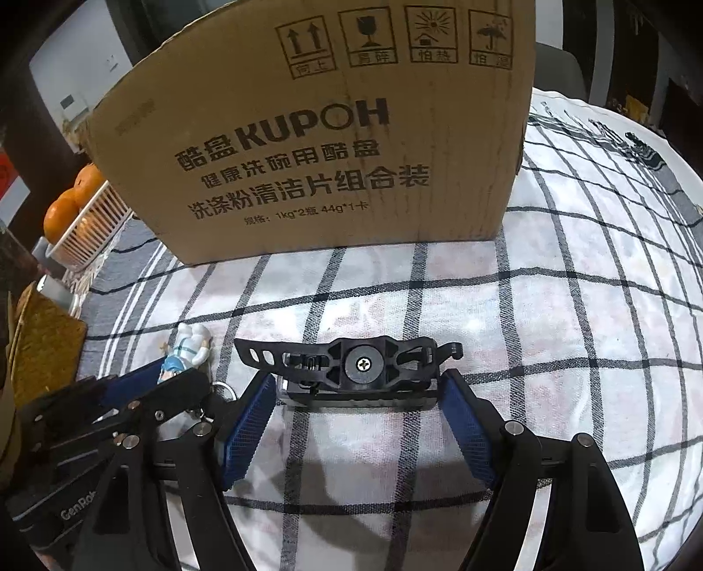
Seen from the camera, the checked tablecloth located at 571,308 lies at a depth of 119mm.
Depth-wise, the surface at 143,327 exceeds the black plastic mount located at 352,365 by 71mm.
The vector from the checked tablecloth located at 571,308 to the black plastic mount located at 352,365 has a length of 129mm.
The camera sees the surface at 225,360 at a depth of 144mm.
Measured from the camera, the surface at 437,119 is 85mm away.
